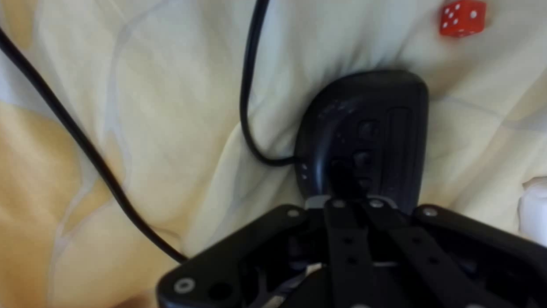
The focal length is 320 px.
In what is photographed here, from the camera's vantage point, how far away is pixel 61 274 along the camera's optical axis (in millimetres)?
184

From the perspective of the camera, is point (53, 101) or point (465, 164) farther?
point (465, 164)

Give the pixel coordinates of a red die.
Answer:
(462, 18)

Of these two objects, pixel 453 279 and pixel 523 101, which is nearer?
pixel 453 279

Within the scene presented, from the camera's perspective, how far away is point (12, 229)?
0.562 feet

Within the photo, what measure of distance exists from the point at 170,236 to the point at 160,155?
0.049m

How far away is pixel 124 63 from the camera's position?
0.156 meters

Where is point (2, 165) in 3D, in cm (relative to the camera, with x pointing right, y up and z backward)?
(-13.3, -0.6, -16.1)

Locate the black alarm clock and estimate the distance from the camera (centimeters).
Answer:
(376, 98), 15.2 centimeters

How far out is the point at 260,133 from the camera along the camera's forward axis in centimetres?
17.2

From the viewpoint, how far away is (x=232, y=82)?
16.4cm

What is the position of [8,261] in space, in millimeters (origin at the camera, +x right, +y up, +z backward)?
(-143, -58, -176)

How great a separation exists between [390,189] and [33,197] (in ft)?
0.605

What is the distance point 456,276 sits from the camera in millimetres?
79

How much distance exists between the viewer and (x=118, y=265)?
18.8 cm

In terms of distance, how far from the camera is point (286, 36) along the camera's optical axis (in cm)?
15.8

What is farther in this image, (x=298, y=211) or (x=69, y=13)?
(x=69, y=13)

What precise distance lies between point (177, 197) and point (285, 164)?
0.063 metres

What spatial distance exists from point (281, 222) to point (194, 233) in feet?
0.294
